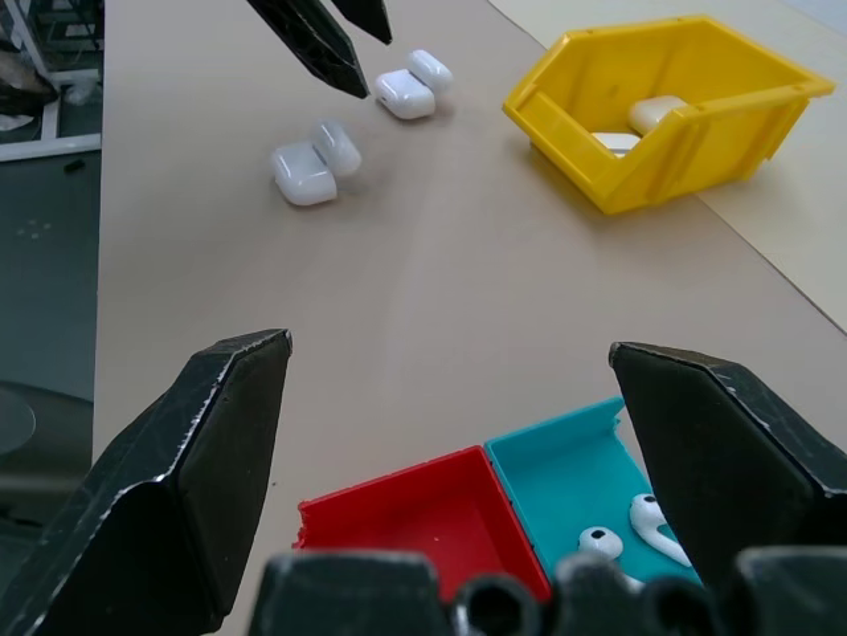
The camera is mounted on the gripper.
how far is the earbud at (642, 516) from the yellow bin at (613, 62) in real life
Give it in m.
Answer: 0.322 m.
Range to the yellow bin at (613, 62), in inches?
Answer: 15.0 in.
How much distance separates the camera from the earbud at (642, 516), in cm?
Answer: 20.9 cm.
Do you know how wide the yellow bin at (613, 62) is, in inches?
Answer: 6.0 in.
